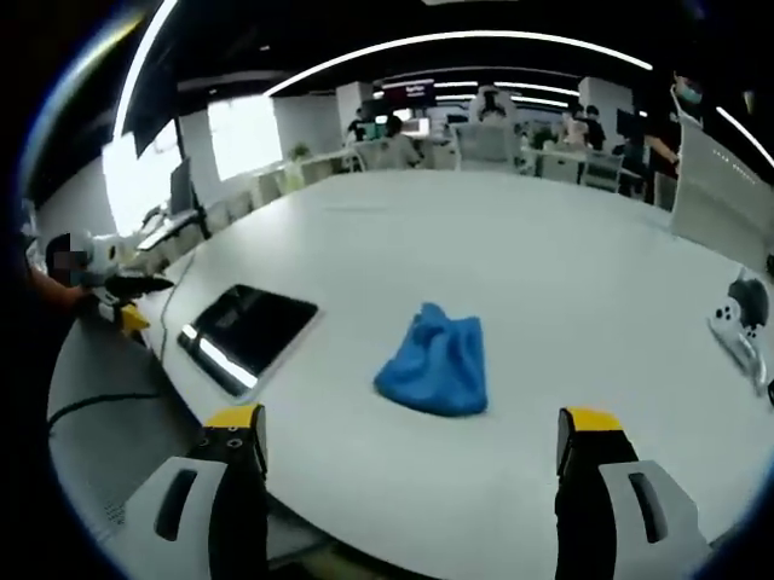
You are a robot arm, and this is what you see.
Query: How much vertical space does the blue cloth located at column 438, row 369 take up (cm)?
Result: 2.4
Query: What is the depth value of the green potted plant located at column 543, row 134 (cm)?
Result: 233.4
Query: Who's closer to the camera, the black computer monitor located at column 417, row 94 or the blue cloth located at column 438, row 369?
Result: blue cloth
